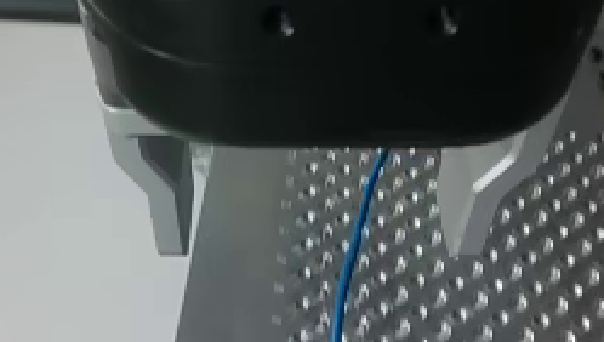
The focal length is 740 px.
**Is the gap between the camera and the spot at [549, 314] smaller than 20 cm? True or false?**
false

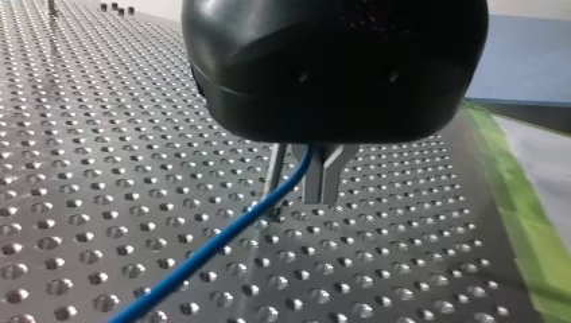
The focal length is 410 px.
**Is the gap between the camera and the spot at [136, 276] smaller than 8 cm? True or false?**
false

